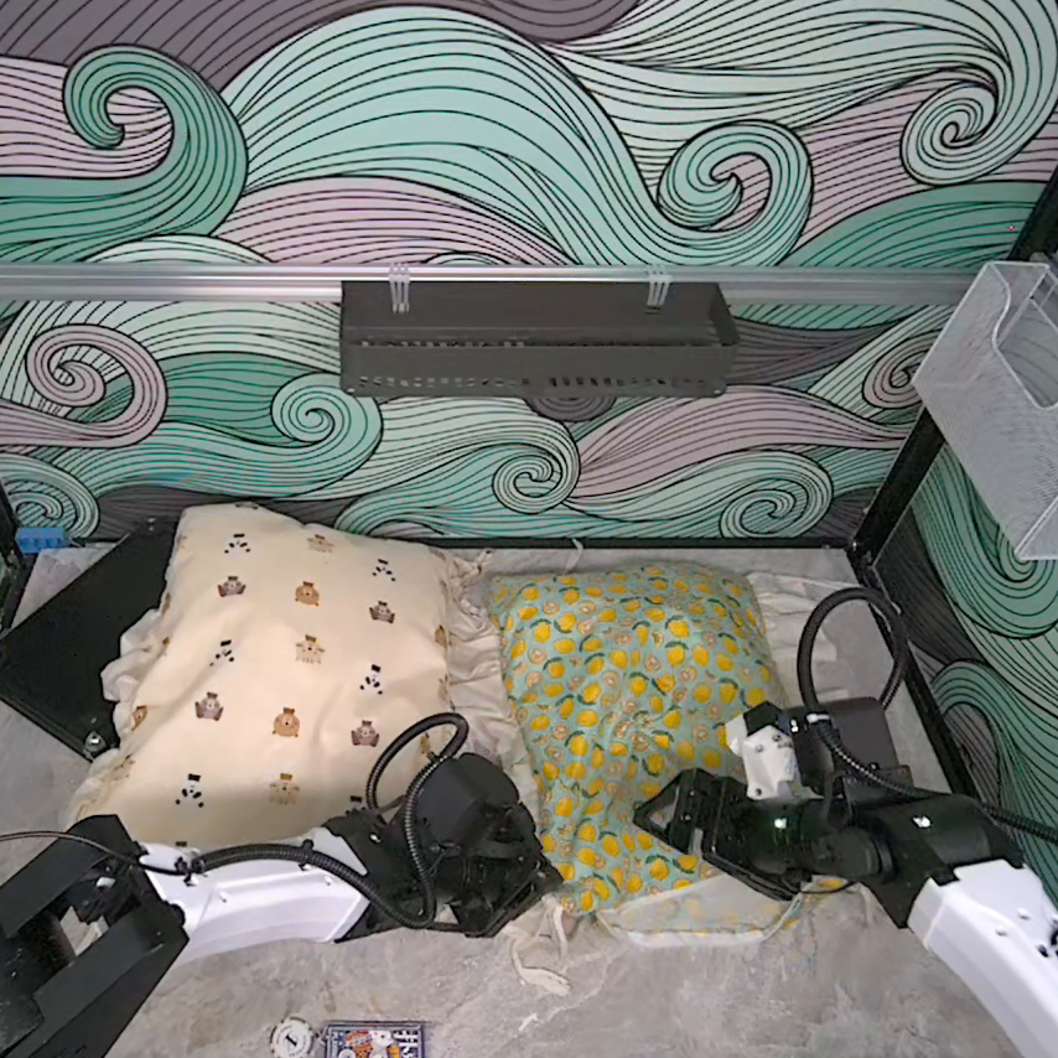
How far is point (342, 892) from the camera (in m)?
0.60
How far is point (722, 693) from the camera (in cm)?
98.4
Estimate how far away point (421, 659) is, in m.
1.00
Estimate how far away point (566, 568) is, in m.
1.21
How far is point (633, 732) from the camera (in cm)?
95.2
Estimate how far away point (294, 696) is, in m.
0.93
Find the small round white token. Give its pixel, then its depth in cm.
(290, 1040), 82.5 cm
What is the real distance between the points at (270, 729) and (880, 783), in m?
0.55
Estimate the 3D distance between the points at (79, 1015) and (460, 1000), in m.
0.49
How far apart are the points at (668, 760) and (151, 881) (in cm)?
62.2
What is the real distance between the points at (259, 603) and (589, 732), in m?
0.37
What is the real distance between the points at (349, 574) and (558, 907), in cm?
43.1
